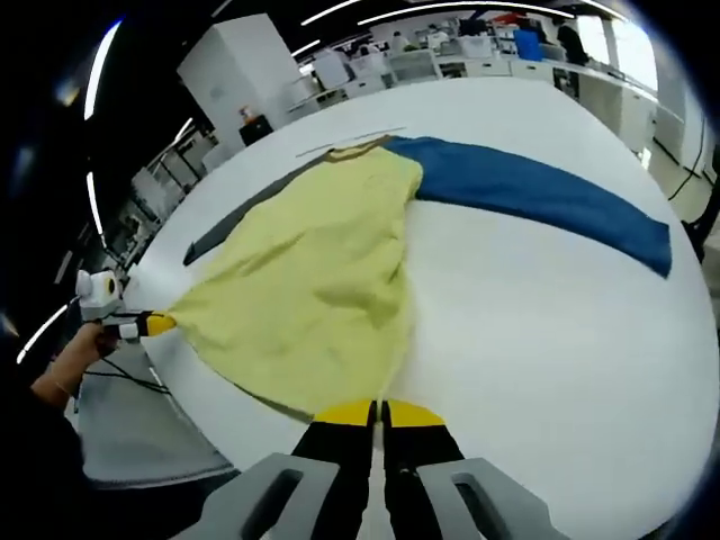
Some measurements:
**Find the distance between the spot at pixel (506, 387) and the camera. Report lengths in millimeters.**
The spot at pixel (506, 387) sits 123mm from the camera.

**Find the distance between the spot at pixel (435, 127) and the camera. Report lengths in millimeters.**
The spot at pixel (435, 127) sits 351mm from the camera.

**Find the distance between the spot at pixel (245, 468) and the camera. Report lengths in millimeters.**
The spot at pixel (245, 468) sits 146mm from the camera.

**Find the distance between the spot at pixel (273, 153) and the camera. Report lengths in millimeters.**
The spot at pixel (273, 153) sits 661mm from the camera.

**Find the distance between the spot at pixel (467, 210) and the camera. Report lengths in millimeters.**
The spot at pixel (467, 210) sits 215mm from the camera.

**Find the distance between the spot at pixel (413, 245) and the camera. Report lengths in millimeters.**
The spot at pixel (413, 245) sits 214mm from the camera.

